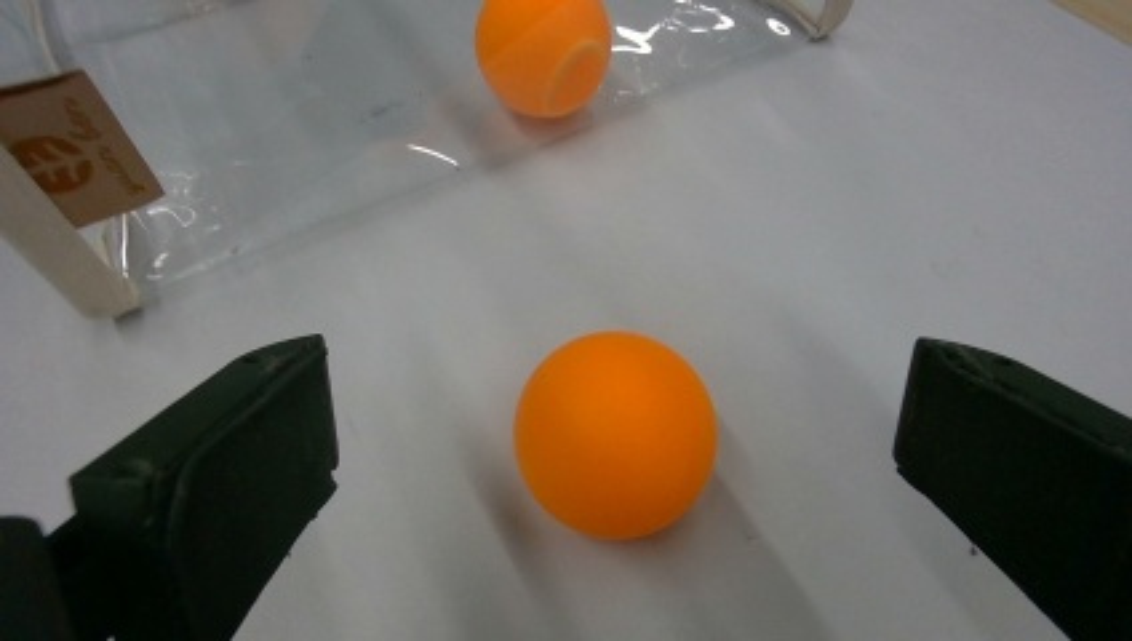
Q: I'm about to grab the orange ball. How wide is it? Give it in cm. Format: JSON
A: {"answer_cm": 3.8}
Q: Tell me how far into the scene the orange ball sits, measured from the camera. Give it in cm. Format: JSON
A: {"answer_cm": 10.0}
